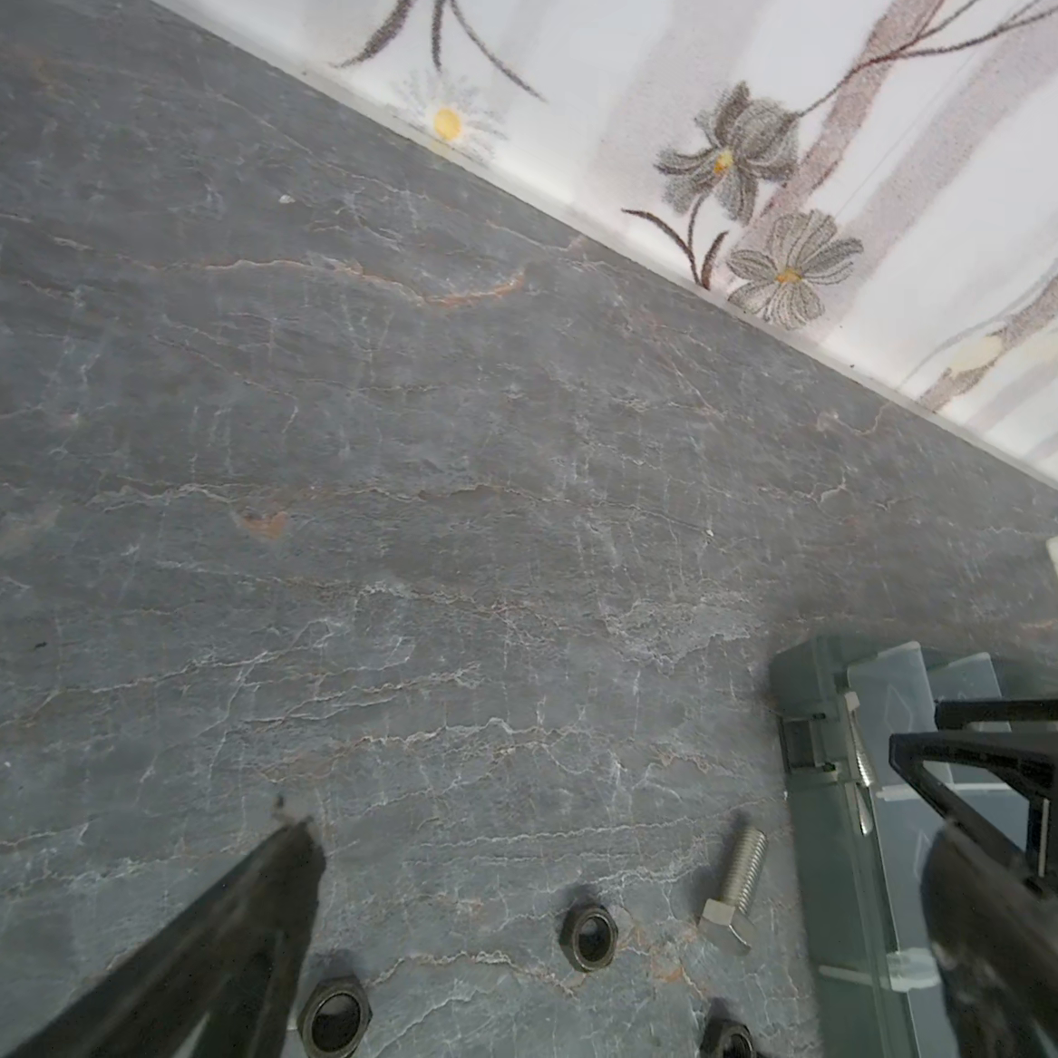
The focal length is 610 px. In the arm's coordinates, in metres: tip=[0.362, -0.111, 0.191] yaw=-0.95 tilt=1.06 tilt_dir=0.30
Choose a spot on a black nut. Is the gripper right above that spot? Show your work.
Black nut: pixel (335, 1010)
Going straight down, the gripper lands at: (386, 862)
Gap right in the picture ≈ -0.010 m
Gap up in the picture ≈ -0.041 m
Picture right, in the arm's axes = (cos(yaw), sin(yaw)) = (cos(-0.95), sin(-0.95)) = (0.582, -0.813)
Picture up, in the arm's axes = (-sin(yaw), cos(yaw)) = (0.813, 0.582)
Move = gap right × picture right + gap up × picture up = -0.010 × (0.582, -0.813) + (-0.041) × (0.813, 0.582) = (-0.039, -0.016) m
Target = tip + move = (0.362, -0.111) + (-0.039, -0.016) = (0.323, -0.127) m
Distance to move = √((-0.039)² + (-0.016)²) = 0.042 m
Lined up (within 0.02 m)? 0.042 ≥ 0.02, so no
